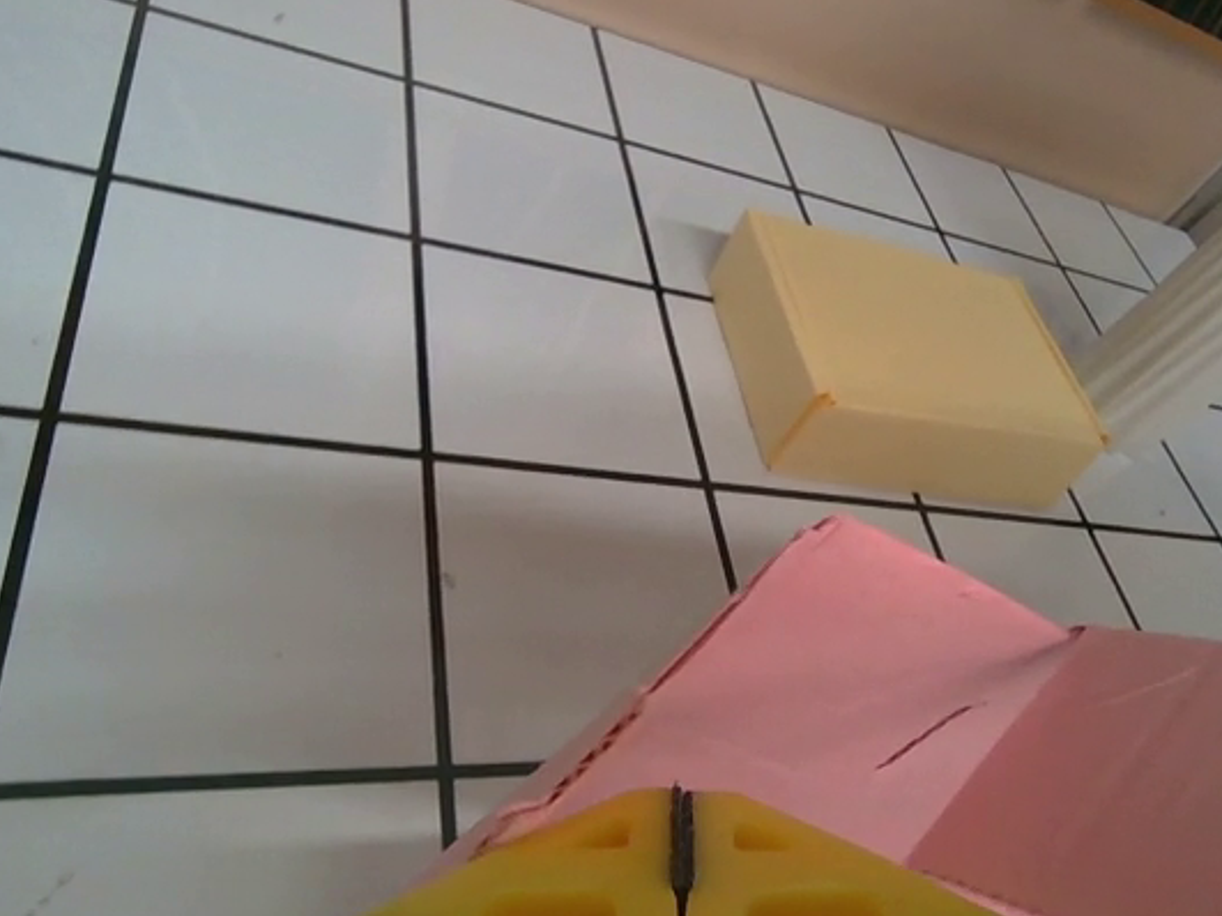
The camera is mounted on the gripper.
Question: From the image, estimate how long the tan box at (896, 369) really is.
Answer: around 16.3 cm

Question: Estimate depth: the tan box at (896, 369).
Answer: around 34.5 cm

